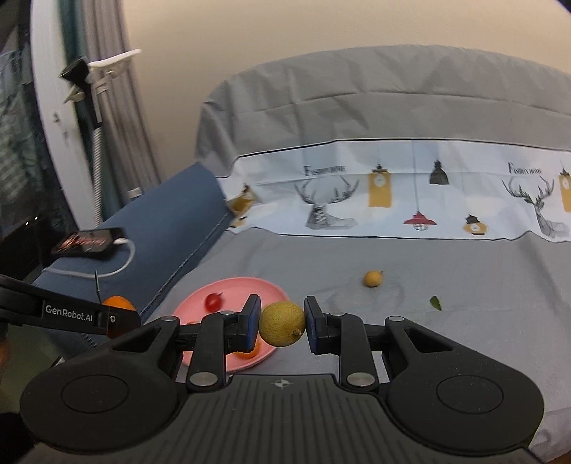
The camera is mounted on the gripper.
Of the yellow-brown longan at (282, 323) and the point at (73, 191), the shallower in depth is the yellow-brown longan at (282, 323).
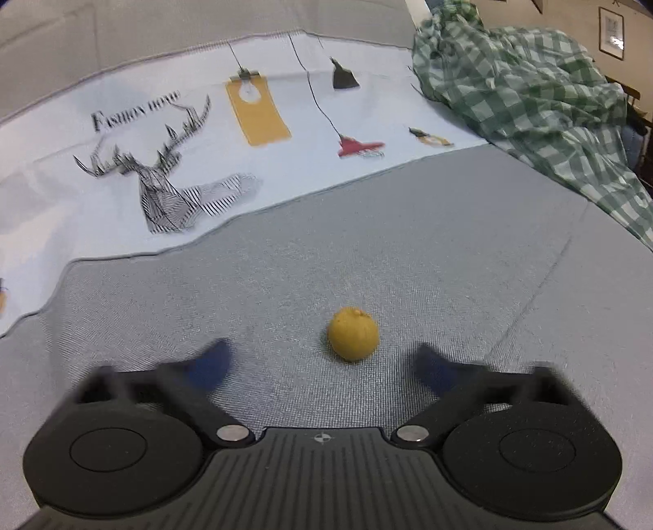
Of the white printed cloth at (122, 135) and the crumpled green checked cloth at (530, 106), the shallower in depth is the white printed cloth.
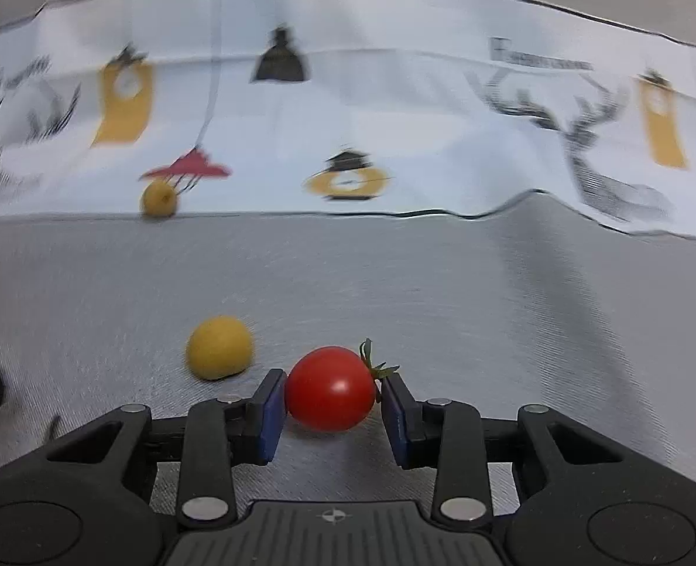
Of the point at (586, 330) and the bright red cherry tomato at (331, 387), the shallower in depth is the bright red cherry tomato at (331, 387).
